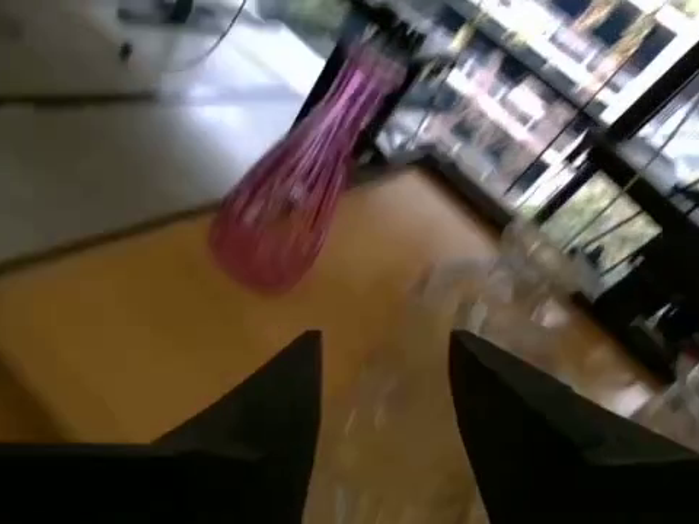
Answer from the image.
- lens-to-spot at pixel (328, 466) distance: 23 cm
- the spot at pixel (634, 69)/the spot at pixel (519, 396) farther from lens: the spot at pixel (634, 69)
- the spot at pixel (5, 96) camera range: 152 cm
- real distance the spot at pixel (331, 140) to the spot at pixel (562, 358): 43 cm
- distance camera to the spot at pixel (331, 140): 25 cm
